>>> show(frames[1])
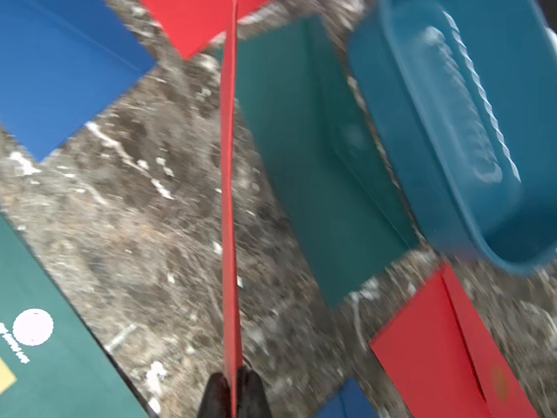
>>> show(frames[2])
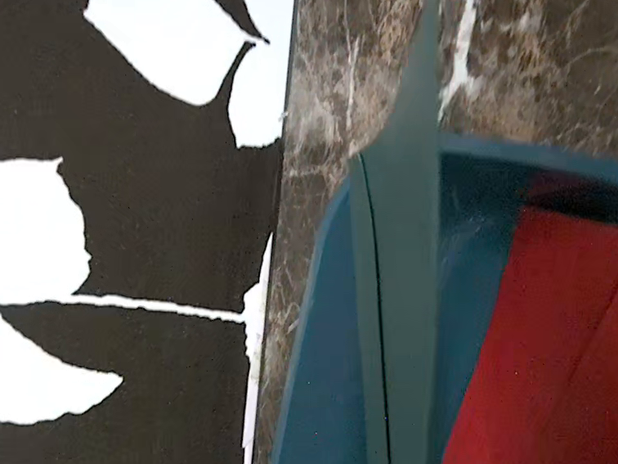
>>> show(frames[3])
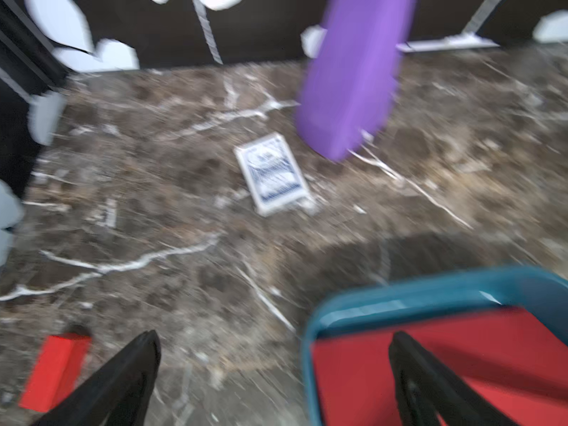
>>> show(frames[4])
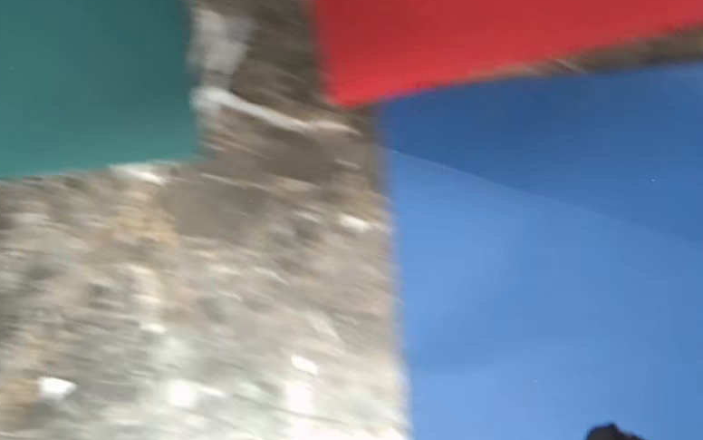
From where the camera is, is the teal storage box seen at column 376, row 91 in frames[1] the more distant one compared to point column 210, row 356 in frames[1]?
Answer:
Yes
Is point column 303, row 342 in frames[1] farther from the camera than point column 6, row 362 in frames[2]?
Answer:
No
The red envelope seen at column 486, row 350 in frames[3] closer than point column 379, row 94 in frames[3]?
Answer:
Yes
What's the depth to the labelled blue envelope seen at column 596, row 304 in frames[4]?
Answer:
Approx. 19.7 cm
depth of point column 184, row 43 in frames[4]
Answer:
Approx. 18.5 cm
